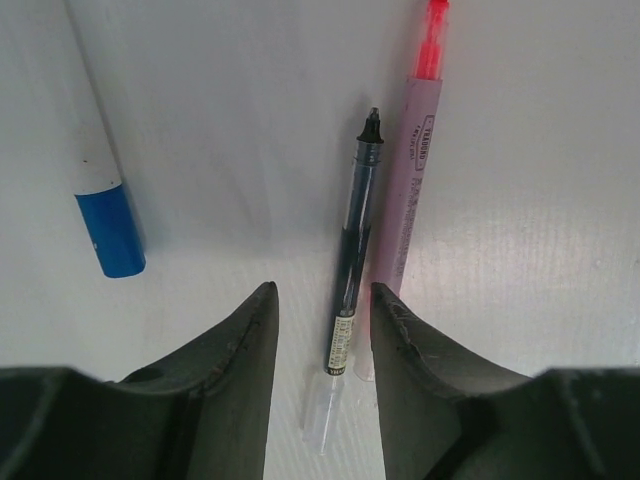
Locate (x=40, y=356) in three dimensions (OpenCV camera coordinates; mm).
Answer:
(-125, 52, 192)

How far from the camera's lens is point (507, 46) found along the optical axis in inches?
5.00

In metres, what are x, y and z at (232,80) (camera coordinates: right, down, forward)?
(-0.028, -0.051, 0.137)

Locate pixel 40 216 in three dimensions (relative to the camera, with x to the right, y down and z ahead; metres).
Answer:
(-0.105, -0.009, 0.162)

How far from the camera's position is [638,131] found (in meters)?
0.135

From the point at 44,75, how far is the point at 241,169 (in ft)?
0.221

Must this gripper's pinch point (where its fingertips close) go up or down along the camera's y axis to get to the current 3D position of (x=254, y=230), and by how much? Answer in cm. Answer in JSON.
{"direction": "up", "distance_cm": 2.2}

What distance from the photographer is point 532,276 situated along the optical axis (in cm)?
15.9

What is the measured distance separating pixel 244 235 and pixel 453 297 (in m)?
0.083

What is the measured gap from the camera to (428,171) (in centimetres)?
14.5

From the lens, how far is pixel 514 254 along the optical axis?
0.511 ft

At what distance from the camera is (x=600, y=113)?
0.437 ft

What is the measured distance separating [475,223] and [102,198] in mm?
129

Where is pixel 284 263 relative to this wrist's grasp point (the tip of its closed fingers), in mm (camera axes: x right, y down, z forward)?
(-15, -9, 14)

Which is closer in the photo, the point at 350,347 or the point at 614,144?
the point at 614,144

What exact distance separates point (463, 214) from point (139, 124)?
11.5 centimetres

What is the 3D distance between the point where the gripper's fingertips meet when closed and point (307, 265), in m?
0.018

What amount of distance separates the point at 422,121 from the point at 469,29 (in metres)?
0.029

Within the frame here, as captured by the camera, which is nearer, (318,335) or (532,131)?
(532,131)

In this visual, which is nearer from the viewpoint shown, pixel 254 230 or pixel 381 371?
pixel 381 371

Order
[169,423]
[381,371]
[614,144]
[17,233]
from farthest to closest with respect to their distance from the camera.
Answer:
[17,233]
[614,144]
[381,371]
[169,423]

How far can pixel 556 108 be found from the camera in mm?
133

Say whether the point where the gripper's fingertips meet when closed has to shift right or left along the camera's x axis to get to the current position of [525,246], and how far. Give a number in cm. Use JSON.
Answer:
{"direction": "right", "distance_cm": 7.3}

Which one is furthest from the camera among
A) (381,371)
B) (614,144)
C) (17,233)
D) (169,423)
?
(17,233)

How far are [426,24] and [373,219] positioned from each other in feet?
0.207

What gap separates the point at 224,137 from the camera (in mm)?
145

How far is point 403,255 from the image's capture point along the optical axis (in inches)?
6.00
